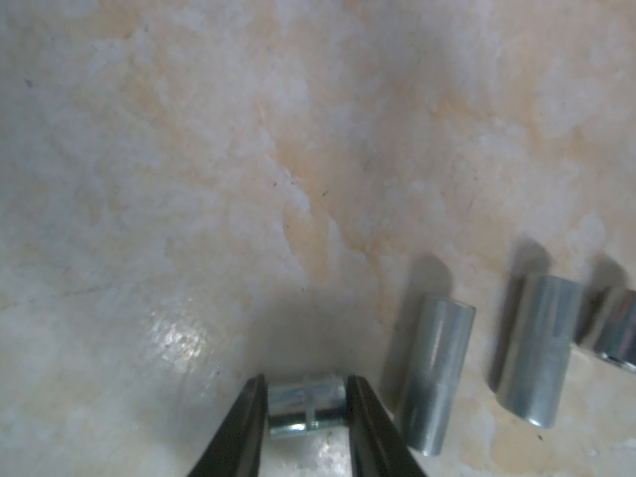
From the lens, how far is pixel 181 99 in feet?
0.309

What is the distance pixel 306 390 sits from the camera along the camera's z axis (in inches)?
3.52

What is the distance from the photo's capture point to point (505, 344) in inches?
4.14

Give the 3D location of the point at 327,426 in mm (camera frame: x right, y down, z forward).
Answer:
(3, 58, 88)

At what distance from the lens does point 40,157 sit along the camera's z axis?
0.090 m

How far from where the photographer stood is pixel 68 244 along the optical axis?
0.297ft

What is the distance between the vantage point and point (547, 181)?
107 millimetres

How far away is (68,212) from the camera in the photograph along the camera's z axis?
90 millimetres

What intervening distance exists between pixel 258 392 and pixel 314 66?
4.22 inches

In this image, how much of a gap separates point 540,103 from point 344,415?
0.132 m

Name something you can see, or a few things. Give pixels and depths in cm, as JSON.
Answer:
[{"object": "short steel socket", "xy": [305, 408], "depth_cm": 8.7}]

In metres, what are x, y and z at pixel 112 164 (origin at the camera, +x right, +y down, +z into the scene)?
(-0.071, -0.024, 0.092)

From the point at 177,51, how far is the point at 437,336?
12.8 centimetres

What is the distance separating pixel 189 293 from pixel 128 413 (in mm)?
44

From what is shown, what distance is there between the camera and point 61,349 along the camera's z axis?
0.090 m
